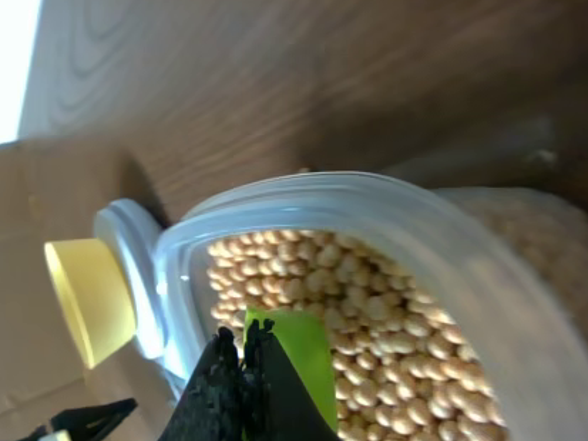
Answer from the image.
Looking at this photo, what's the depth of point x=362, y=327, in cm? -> 15.3cm
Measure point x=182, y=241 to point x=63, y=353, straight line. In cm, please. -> 107.3cm
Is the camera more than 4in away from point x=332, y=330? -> Yes
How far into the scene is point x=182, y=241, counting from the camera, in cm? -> 16.8cm
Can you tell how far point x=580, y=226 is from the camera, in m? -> 0.118m
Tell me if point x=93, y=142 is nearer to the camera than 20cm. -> No
